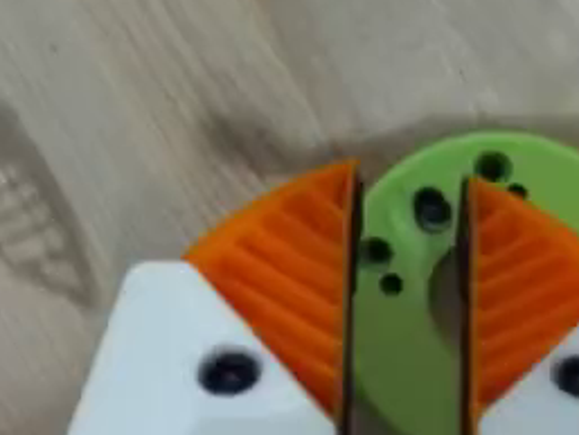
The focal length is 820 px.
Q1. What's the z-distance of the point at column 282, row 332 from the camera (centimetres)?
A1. around 15.3 centimetres

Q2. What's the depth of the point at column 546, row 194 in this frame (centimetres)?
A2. around 21.4 centimetres

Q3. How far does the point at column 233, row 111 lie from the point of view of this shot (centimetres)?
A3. around 24.3 centimetres

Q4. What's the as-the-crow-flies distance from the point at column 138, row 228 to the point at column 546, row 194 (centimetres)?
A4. around 11.8 centimetres

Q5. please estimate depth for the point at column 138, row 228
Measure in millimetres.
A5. around 249 millimetres

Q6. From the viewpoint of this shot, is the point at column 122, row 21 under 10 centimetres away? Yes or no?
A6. no

